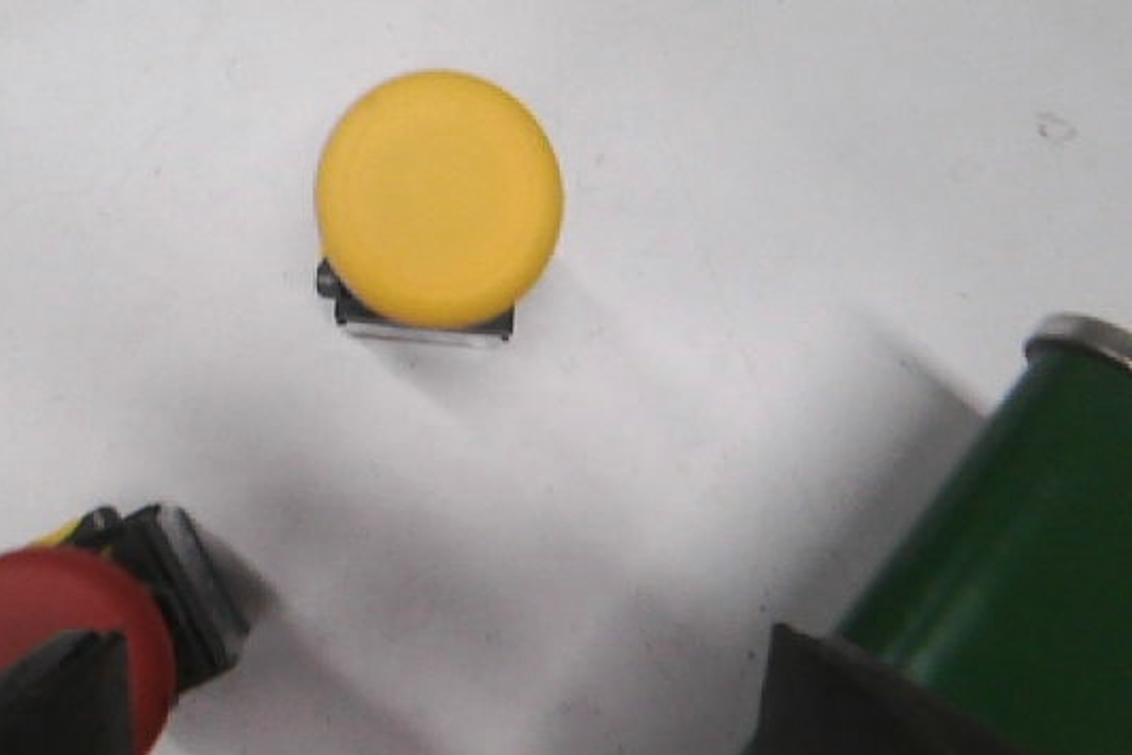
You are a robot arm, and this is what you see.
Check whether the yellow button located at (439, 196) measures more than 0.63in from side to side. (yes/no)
yes
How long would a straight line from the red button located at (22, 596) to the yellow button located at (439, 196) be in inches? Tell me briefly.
About 3.4in.
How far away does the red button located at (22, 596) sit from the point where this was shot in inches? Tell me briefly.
Estimated at 6.2in.
